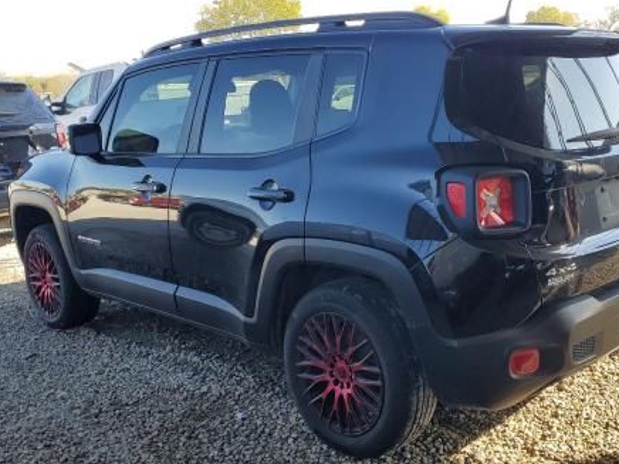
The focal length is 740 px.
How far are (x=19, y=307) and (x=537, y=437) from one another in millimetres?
4082

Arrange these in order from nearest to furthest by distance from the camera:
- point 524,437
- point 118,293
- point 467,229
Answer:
1. point 467,229
2. point 524,437
3. point 118,293

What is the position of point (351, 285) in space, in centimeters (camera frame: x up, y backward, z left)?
(-21, -294, -17)

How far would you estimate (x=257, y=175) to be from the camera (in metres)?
3.26

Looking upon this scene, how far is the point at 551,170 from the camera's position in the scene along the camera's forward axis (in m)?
2.62

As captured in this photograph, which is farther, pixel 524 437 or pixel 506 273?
pixel 524 437

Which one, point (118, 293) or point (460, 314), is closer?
point (460, 314)

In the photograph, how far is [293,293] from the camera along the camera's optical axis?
330 cm

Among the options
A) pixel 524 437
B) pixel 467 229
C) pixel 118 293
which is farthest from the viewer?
pixel 118 293

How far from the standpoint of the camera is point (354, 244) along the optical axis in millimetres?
2821

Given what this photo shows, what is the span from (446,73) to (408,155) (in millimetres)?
330

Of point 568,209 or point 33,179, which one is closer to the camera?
point 568,209

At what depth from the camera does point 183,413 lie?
11.8 feet

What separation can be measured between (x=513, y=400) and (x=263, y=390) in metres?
1.48

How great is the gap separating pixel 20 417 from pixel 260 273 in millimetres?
1479

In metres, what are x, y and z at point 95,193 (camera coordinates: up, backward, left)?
(0.22, -4.32, 1.21)

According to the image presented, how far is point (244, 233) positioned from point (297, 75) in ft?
2.40

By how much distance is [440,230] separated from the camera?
8.37ft

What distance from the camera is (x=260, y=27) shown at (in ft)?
12.1

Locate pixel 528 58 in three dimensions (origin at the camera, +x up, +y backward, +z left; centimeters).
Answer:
(67, -280, -84)

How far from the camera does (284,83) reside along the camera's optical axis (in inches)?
132

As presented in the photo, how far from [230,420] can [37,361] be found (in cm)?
161

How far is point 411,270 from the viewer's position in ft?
8.63
